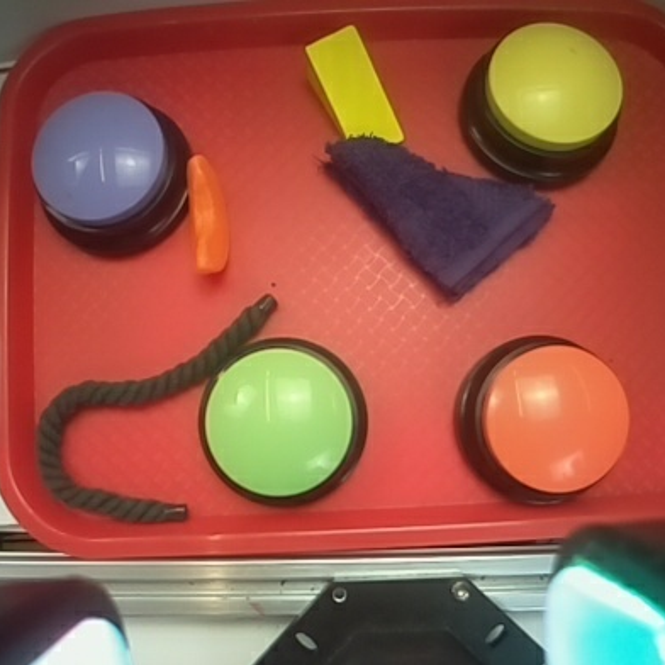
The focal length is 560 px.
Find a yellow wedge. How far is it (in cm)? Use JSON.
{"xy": [352, 85], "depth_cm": 29.4}
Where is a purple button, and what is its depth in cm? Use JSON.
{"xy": [102, 162], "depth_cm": 27.9}
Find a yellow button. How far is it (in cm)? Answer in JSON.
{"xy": [553, 89], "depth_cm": 27.6}
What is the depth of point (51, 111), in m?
0.313
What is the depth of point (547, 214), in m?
0.294
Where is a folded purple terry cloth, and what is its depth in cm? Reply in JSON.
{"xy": [445, 214], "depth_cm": 28.6}
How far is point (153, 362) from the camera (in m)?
0.306
